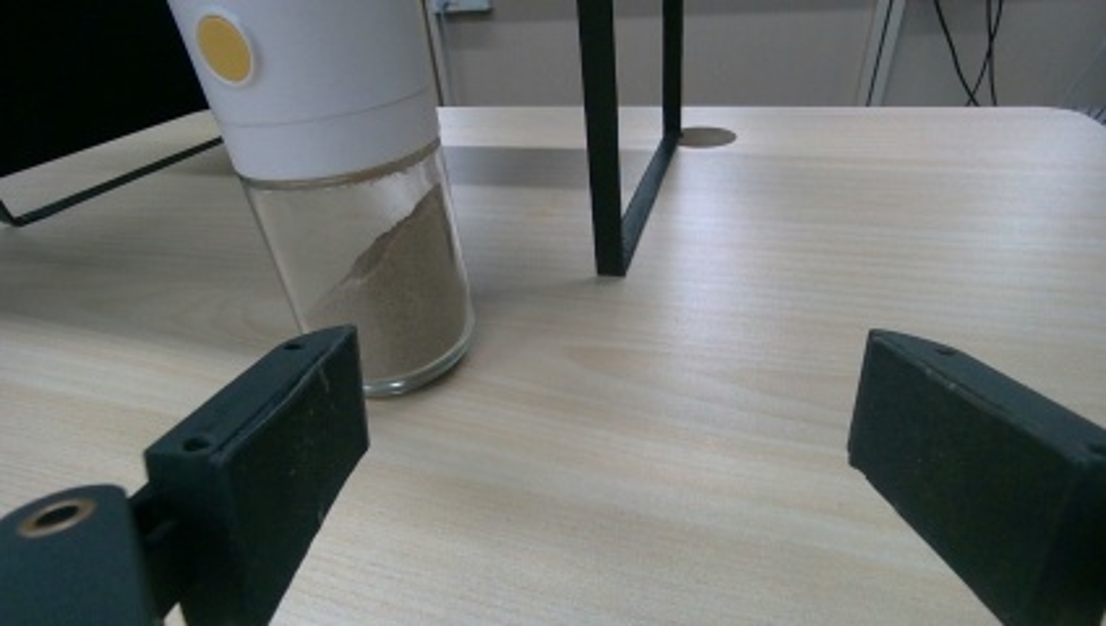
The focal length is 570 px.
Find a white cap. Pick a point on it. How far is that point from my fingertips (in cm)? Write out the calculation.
Where the fingertips would meet: at (597, 345), depth ~ 11.2 cm
White cap: at (311, 69), depth ~ 18.0 cm
Forward = object depth - fingertip depth = 18.0 - 11.2 = 6.8 cm
Right of the fingertips ~ -8.6 cm
Down from the fingertips ~ -8.4 cm
Total distance = sqrt(forward**2 + right**2 + down**2) = sqrt(6.8**2 + (-8.6)**2 + (-8.4)**2) = 13.8 cm
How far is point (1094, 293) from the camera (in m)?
0.28
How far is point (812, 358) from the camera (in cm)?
25.7
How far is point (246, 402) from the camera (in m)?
0.07
